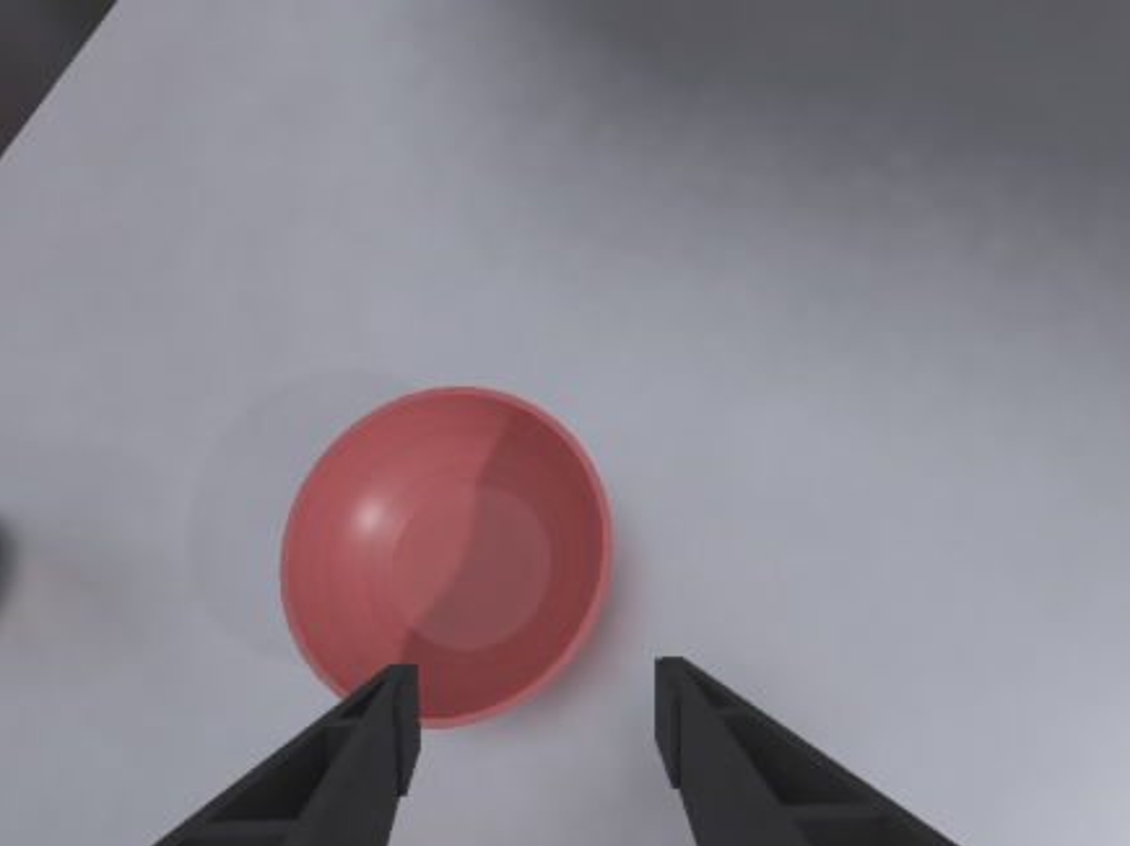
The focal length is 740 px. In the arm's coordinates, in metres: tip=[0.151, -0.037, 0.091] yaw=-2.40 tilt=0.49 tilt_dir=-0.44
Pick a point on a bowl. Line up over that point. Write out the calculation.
Bowl: at (448, 551)
Where the gripper would land: (611, 708)
Error right in the image ≈ -0.059 m
Error up in the image ≈ 0.059 m
Image right, in the arm's axes = (cos(yaw), sin(yaw)) = (cos(-2.40), sin(-2.40)) = (-0.737, -0.675)
Image up, in the arm's axes = (-sin(yaw), cos(yaw)) = (0.675, -0.737)
Move = error right × image right + error up × image up = -0.059 × (-0.737, -0.675) + 0.059 × (0.675, -0.737) = (0.083, -0.004) m
Goal = tip + move = (0.151, -0.037) + (0.083, -0.004) = (0.234, -0.041) m
Length of the move = √(0.083² + (-0.004)²) = 0.083 m
Lined up to begin with (within 0.02 m)? 0.083 ≥ 0.02, so no
